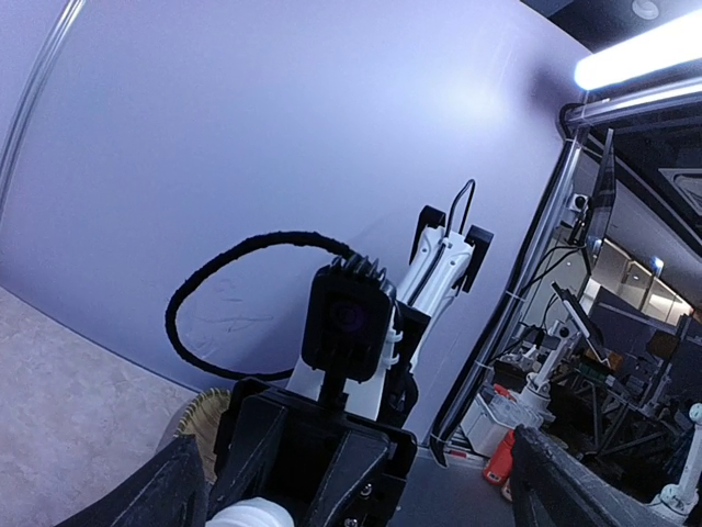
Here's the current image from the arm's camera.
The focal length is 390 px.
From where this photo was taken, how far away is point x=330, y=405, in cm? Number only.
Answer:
18.8
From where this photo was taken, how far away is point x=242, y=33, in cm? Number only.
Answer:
57.7
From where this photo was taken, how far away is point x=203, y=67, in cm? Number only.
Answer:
57.9
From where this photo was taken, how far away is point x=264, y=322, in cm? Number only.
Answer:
66.4
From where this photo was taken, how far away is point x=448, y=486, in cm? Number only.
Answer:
60.0
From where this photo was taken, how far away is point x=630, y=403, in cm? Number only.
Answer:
275.5
